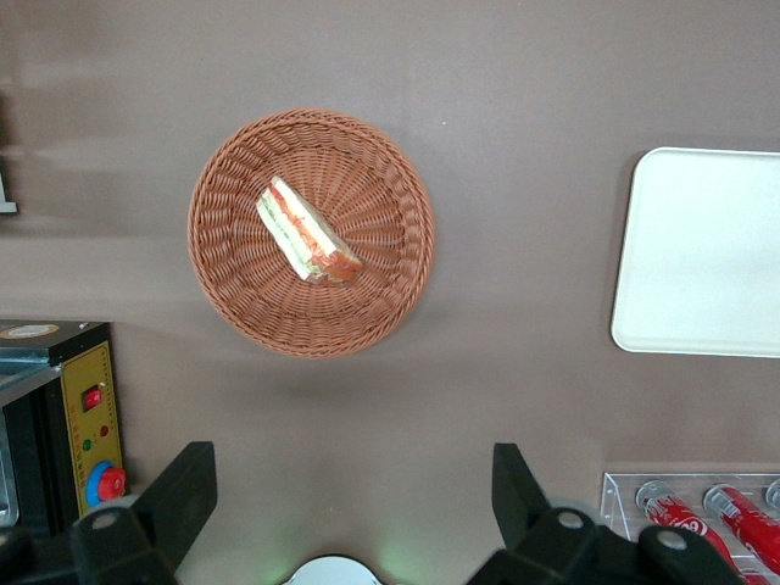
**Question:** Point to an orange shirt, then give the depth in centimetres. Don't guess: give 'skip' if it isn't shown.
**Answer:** skip

